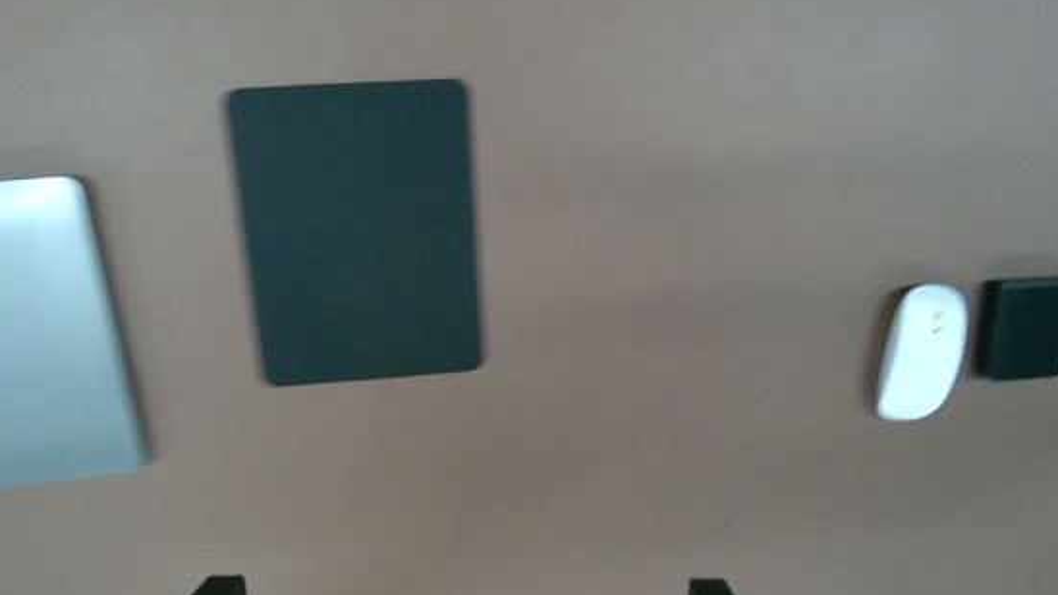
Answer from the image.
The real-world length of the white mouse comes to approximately 11.3 centimetres.
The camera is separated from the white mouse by 58.5 centimetres.
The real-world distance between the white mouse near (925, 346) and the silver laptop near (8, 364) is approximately 67.5 centimetres.
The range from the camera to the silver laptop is 50.9 centimetres.
